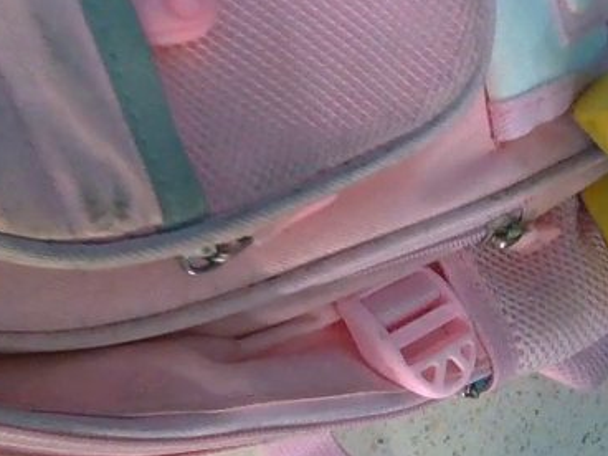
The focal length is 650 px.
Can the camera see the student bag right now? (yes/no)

yes

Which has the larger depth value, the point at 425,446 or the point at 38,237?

I think the point at 425,446.

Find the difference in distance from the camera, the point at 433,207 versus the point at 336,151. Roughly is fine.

Approximately 35 millimeters.

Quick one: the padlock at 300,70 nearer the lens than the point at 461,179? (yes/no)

This photo doesn't show any padlock.

